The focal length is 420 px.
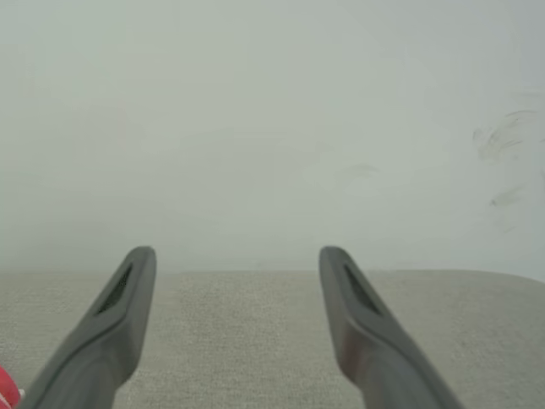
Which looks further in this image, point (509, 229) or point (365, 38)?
point (509, 229)

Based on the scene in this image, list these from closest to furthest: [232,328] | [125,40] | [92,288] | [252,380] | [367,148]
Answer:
[252,380]
[232,328]
[92,288]
[125,40]
[367,148]

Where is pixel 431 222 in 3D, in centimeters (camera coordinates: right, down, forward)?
(23.6, 2.8, 63.9)

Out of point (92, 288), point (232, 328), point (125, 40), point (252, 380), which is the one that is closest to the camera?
point (252, 380)

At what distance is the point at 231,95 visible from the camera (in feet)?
1.860

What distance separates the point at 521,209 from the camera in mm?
640

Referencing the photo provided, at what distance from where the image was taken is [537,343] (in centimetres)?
34.7

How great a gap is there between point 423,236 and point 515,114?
204mm

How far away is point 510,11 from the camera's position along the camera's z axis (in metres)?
0.555

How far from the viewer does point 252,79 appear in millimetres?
562

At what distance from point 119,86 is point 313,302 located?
39.0 centimetres

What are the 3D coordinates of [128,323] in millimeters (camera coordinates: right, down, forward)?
(-30, 25, 82)

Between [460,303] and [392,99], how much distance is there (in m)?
0.295

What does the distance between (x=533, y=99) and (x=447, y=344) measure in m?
0.414

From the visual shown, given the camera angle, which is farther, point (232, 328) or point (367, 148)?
point (367, 148)

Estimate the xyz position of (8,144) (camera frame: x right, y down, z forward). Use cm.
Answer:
(-38.3, -8.8, 57.2)

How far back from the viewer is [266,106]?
0.574 metres

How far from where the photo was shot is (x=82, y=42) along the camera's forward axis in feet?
1.759

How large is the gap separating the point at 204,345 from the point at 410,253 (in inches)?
16.81

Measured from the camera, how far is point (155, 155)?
0.586m

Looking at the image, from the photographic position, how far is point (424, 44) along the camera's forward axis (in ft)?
1.842

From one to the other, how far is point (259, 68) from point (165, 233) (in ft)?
0.906
